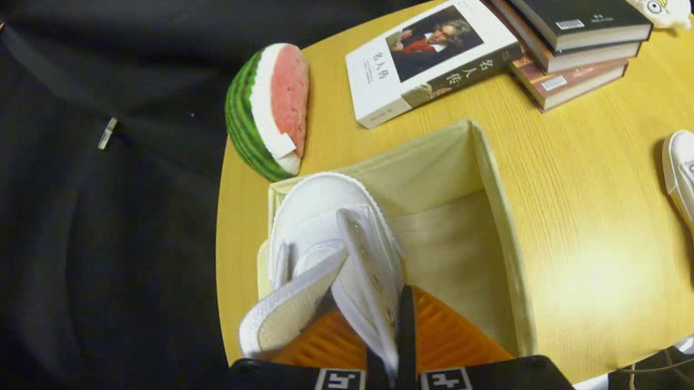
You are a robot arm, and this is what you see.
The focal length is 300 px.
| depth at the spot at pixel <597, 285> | 24.4 cm. |
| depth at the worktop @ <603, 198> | 26.3 cm. |
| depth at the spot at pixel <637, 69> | 25.7 cm. |
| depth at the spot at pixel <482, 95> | 38.3 cm. |
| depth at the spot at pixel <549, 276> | 28.0 cm. |
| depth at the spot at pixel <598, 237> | 25.6 cm. |
